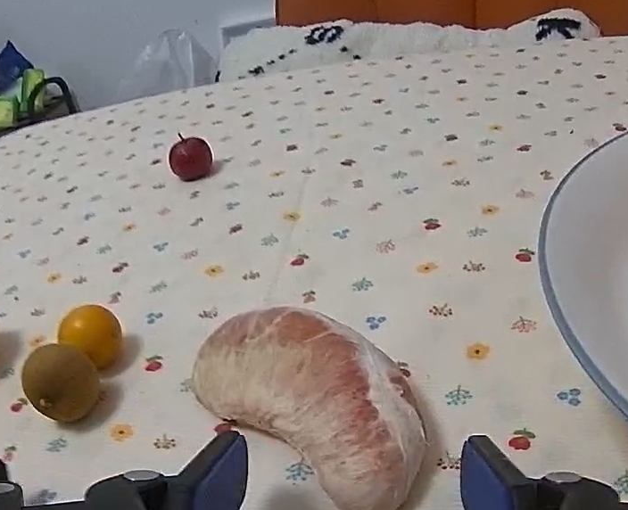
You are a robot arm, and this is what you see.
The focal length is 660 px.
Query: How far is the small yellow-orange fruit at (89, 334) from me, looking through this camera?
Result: around 227 millimetres
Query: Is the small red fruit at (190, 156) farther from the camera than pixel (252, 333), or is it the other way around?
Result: the small red fruit at (190, 156)
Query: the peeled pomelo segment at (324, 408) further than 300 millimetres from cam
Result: no
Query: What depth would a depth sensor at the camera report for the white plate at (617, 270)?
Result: around 190 millimetres
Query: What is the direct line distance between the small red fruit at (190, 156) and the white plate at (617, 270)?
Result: around 234 millimetres
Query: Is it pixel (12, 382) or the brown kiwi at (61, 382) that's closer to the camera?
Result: the brown kiwi at (61, 382)
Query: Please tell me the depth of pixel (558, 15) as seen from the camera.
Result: around 603 millimetres
